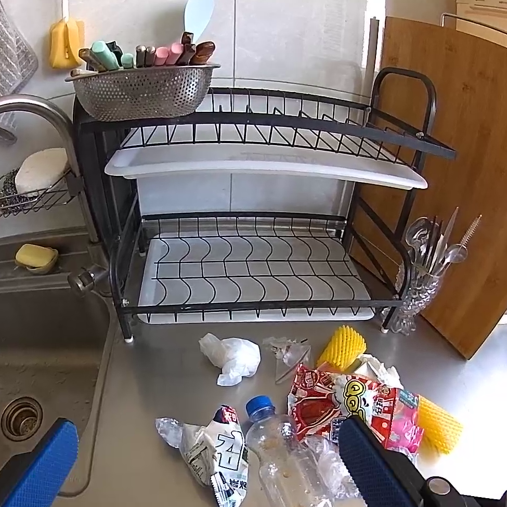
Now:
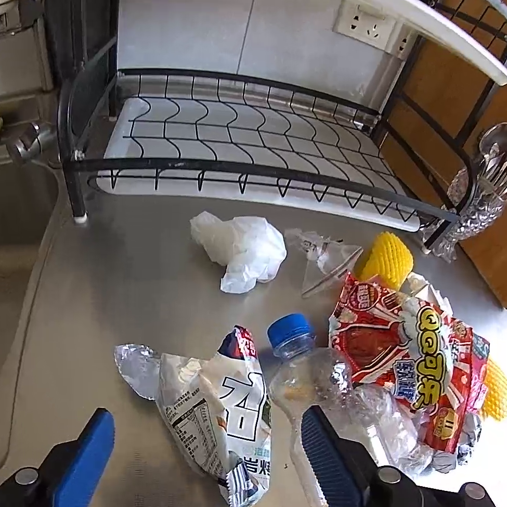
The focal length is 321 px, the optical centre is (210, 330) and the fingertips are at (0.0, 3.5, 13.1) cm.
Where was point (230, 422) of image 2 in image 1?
[222, 460]
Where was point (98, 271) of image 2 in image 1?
[141, 373]
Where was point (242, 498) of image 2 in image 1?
[229, 505]
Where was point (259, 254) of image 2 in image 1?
[238, 361]
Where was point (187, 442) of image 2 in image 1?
[197, 471]
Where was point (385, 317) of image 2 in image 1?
[323, 391]
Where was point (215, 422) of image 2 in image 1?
[213, 460]
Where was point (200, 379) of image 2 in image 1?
[204, 436]
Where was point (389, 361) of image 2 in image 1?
[328, 419]
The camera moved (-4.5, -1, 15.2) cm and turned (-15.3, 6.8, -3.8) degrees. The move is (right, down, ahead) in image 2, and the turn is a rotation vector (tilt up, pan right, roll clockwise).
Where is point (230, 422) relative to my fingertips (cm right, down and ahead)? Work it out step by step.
Match in image 1: (222, 460)
Lens distortion: too large to triangulate
Depth ≈ 17.6 cm
Right of the camera ≈ 1.1 cm
Down from the camera ≈ 5.2 cm
From the fingertips = (right, down, depth) - fingertips = (1.1, 5.2, 17.6) - (0.0, 3.5, 13.1) = (1.1, 1.7, 4.5) cm
Between the fingers? no
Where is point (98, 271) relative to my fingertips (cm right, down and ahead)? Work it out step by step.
Match in image 1: (141, 373)
Lens distortion: too large to triangulate
Depth ≈ 25.3 cm
Right of the camera ≈ -9.4 cm
Down from the camera ≈ -4.9 cm
From the fingertips = (right, down, depth) - fingertips = (-9.4, -4.9, 25.3) - (0.0, 3.5, 13.1) = (-9.4, -8.4, 12.2) cm
Between the fingers? no
